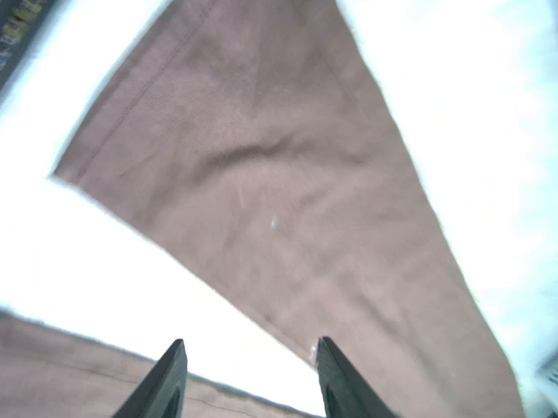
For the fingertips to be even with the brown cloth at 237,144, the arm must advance 0.129 metres.
